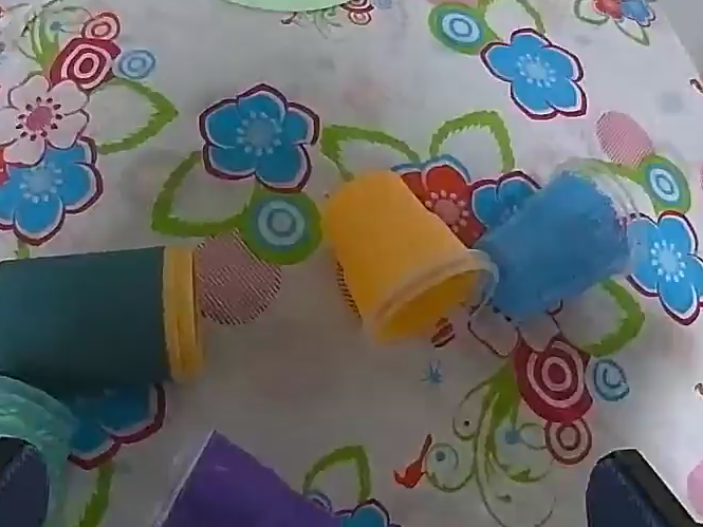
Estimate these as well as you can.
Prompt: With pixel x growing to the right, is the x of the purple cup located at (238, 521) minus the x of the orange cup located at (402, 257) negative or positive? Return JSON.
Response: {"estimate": "negative"}

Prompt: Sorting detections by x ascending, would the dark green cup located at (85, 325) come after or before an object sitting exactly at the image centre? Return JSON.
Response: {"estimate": "before"}

